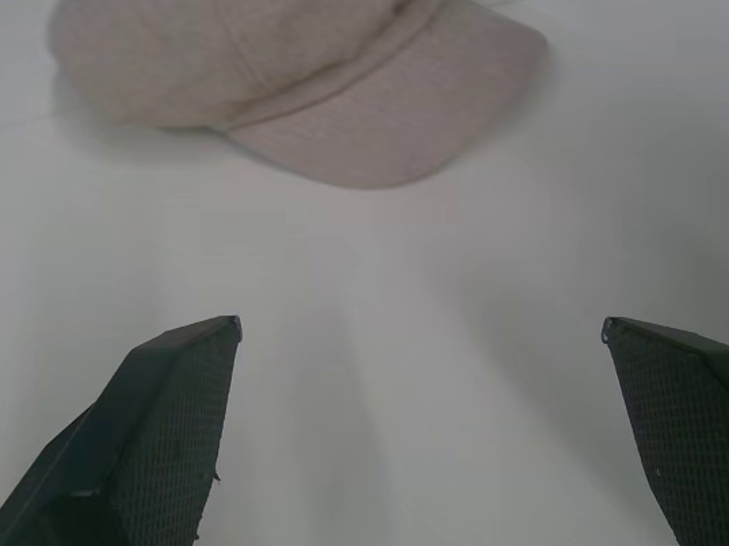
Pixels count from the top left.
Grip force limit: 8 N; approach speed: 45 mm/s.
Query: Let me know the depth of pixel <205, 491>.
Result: 3.3 inches
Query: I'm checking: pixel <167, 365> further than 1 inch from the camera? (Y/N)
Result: Y
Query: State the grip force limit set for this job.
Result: The grip force limit is 8 N.
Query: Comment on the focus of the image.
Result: Slightly soft and blurry
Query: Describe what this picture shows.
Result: A beige-grey cap with a brim lies on a plain white surface, with two dark, ridged gripper fingers reaching in from the lower corners.
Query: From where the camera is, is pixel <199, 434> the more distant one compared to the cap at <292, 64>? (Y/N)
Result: N
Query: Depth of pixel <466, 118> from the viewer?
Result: 10.7 inches
